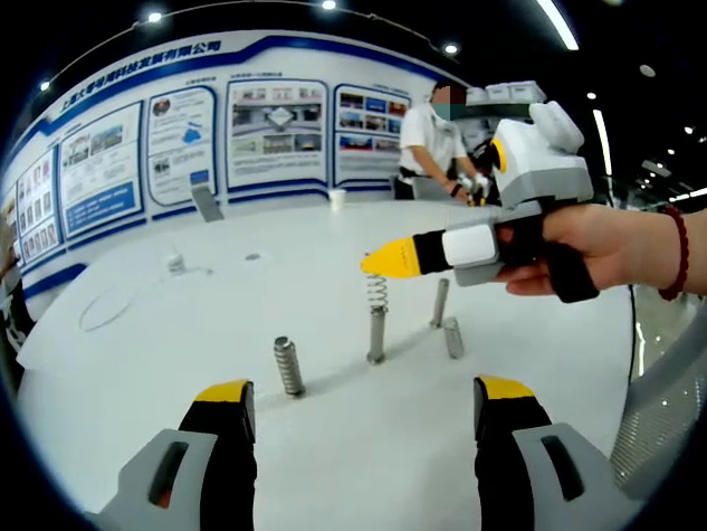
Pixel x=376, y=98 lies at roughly 209.9 cm from the camera.
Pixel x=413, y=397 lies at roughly 16.6 cm from the camera.
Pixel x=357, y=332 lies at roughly 25.0 cm from the camera.
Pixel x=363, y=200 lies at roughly 250.6 cm from the camera.
